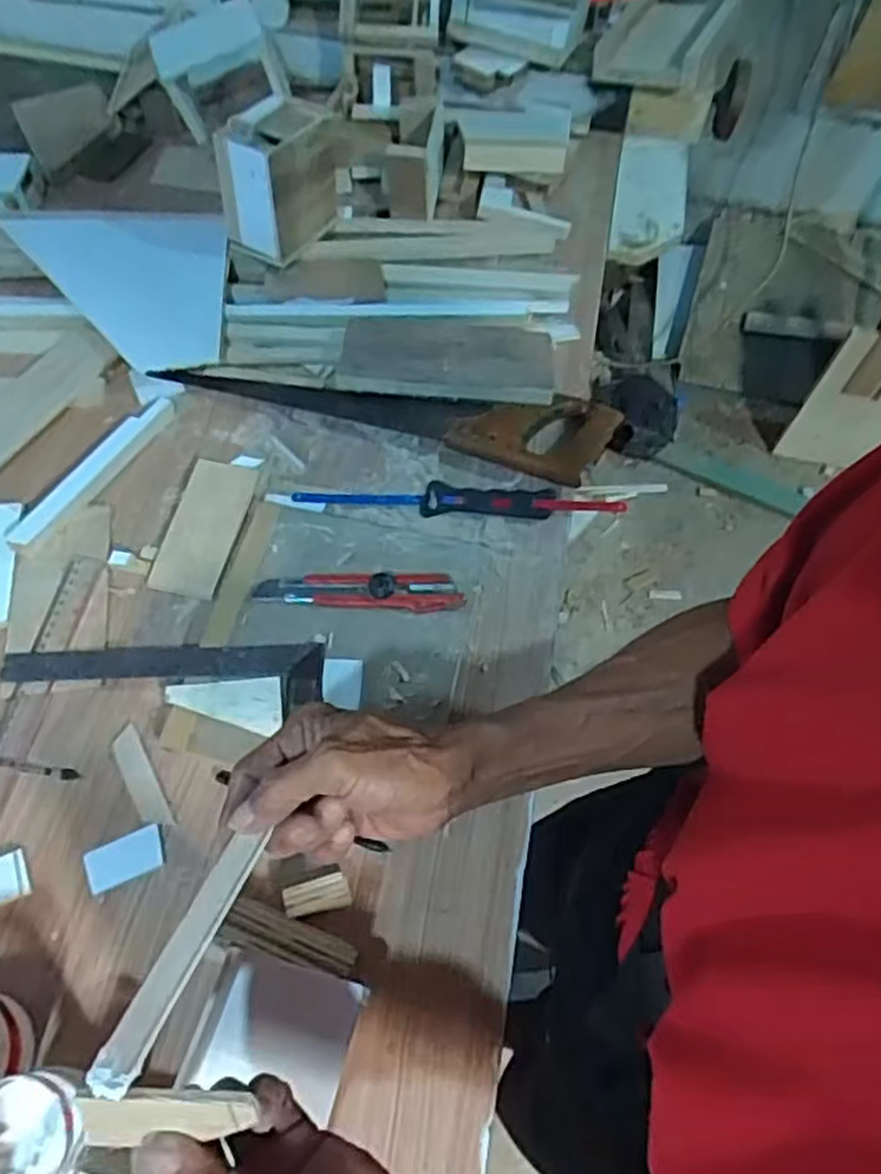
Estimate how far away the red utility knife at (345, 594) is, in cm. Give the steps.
Opposite edges: (253, 589), (465, 596)
Actual size across the view: about 17.7 cm
Apparent size = sqrt((465 - 253)^2 + (596 - 589)^2) = 212 px
Focal length: about 780 px
Depth = focal length * actual size / apparent size = 780 * 17.7 / 212 = 65.1 cm
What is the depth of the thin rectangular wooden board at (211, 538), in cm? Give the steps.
Opposite edges: (231, 463), (178, 595)
Actual size across the view: about 12.7 cm
Apparent size = sqrt((231 - 178)^2 + (595 - 463)^2) = 142 px
Depth = focal length * actual size / apparent size = 780 * 12.7 / 142 = 69.8 cm
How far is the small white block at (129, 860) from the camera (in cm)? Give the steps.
Opposite edges: (85, 877), (163, 842)
Actual size across the view: about 6.0 cm
Apparent size = sqrt((163 - 85)^2 + (877 - 842)^2) = 85 px
Depth = focal length * actual size / apparent size = 780 * 6.0 / 85 = 55.1 cm
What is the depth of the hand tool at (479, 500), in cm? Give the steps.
Opposite edges: (290, 496), (628, 504)
Actual size across the view: about 31.4 cm
Apparent size = sqrt((628 - 290)^2 + (504 - 496)^2) = 338 px
Depth = focal length * actual size / apparent size = 780 * 31.4 / 338 = 72.5 cm
